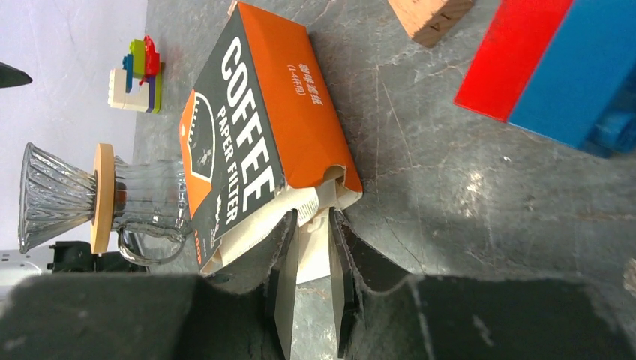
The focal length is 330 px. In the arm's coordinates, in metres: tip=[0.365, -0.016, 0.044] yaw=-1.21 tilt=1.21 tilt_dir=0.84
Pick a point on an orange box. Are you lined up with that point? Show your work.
Orange box: pixel (268, 160)
Spot straight below the gripper: (371, 216)
Gap right in the image ~ -0.020 m
Gap up in the image ~ 0.028 m
Image right, in the arm's axes = (cos(yaw), sin(yaw)) = (cos(-1.21), sin(-1.21)) = (0.353, -0.936)
Image up, in the arm's axes = (-sin(yaw), cos(yaw)) = (0.936, 0.353)
Move = gap right * image right + gap up * image up = -0.020 * (0.353, -0.936) + 0.028 * (0.936, 0.353) = (0.019, 0.029) m
Target = tip + move = (0.365, -0.016) + (0.019, 0.029) = (0.384, 0.013) m
Distance to move = sqrt(0.019**2 + 0.029**2) = 0.035 m
Lined up (within 0.02 m)? 0.035 >= 0.02, so no
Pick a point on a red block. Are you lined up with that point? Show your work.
Red block: pixel (526, 20)
Spot straight below the gripper: (371, 216)
Gap right in the image ~ 0.089 m
Gap up in the image ~ 0.056 m
Image right, in the arm's axes = (cos(yaw), sin(yaw)) = (cos(-1.21), sin(-1.21)) = (0.353, -0.936)
Image up, in the arm's axes = (-sin(yaw), cos(yaw)) = (0.936, 0.353)
Move = gap right * image right + gap up * image up = 0.089 * (0.353, -0.936) + 0.056 * (0.936, 0.353) = (0.084, -0.064) m
Target = tip + move = (0.365, -0.016) + (0.084, -0.064) = (0.449, -0.080) m
Distance to move = sqrt(0.084**2 + (-0.064)**2) = 0.106 m
Lined up (within 0.02 m)? 0.106 >= 0.02, so no
